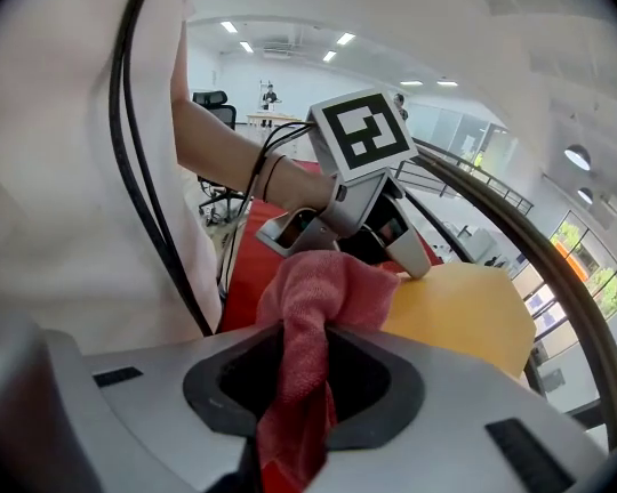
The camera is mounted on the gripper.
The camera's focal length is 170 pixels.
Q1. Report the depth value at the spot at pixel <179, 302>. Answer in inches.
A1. 5.8 inches

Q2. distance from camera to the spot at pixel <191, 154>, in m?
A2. 0.168 metres

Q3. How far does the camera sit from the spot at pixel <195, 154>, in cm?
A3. 16.8 centimetres

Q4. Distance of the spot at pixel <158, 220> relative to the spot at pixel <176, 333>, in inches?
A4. 4.5 inches

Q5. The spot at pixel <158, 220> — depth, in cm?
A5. 11.6 centimetres

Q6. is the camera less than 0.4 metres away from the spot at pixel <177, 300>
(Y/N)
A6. Y

